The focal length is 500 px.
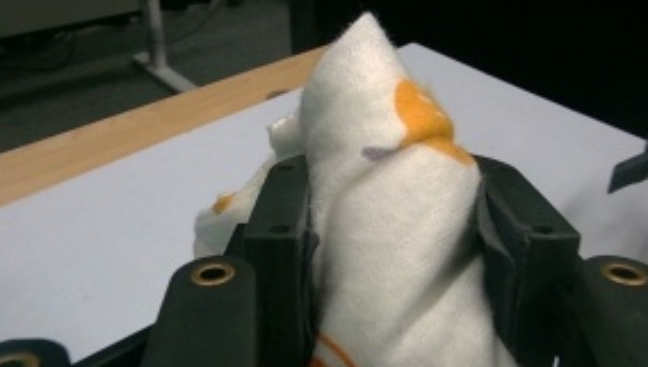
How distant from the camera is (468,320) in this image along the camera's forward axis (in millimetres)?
82

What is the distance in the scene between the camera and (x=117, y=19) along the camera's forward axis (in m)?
2.383

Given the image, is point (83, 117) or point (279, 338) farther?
point (83, 117)

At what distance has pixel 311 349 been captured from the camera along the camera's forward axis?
83mm

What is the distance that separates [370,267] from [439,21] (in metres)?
1.224

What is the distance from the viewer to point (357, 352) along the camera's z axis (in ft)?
0.254

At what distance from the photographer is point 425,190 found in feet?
0.295

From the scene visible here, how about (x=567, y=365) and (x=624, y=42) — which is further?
(x=624, y=42)

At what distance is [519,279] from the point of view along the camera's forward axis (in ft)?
0.254

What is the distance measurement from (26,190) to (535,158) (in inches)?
19.90

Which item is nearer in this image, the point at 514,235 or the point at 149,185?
the point at 514,235

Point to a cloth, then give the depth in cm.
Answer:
(395, 249), 8.4 cm

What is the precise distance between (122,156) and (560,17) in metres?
0.828

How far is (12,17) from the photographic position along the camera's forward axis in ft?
5.201

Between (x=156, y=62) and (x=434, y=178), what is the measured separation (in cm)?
214.2

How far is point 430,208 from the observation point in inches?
3.48

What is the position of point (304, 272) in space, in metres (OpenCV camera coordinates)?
(-0.003, 0.015, 0.083)

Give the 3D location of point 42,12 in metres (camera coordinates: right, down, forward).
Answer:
(-0.889, -0.540, 1.641)
